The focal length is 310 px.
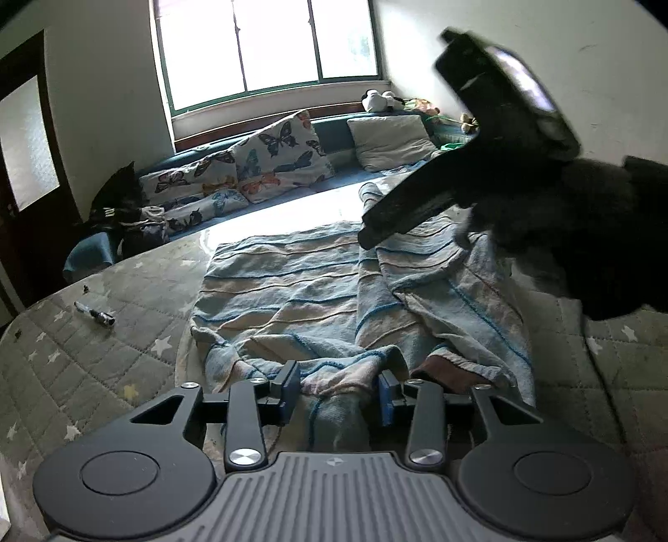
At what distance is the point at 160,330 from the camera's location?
0.919ft

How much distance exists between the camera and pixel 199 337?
0.241 m

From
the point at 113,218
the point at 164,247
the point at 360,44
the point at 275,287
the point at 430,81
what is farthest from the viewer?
the point at 360,44

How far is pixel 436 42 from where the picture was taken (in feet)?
5.776

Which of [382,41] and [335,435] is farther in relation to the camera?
[382,41]

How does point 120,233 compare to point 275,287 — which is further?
point 120,233

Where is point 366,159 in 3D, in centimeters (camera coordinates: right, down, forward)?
(19.0, -87.5, 188.7)

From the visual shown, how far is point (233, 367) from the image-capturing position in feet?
0.670

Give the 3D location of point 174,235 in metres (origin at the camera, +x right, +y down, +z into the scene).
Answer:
(-0.804, -0.284, 1.369)

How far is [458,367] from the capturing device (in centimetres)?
17.1

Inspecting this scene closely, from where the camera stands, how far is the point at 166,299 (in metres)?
0.327

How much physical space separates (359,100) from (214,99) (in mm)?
1296

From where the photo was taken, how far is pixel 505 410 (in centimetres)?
8.1

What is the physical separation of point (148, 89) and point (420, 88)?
213.2cm

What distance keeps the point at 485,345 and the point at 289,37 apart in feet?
9.843

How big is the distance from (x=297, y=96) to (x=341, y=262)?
100.13 inches

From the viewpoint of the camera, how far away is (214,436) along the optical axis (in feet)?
0.566

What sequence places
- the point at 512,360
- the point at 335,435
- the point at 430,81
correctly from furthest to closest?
the point at 430,81 → the point at 512,360 → the point at 335,435

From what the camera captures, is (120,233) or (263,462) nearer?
(263,462)

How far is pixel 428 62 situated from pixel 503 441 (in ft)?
9.223

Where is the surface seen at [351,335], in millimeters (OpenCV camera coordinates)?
(11, 34, 245)

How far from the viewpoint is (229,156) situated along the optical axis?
1.588m

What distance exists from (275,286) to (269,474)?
0.272 meters
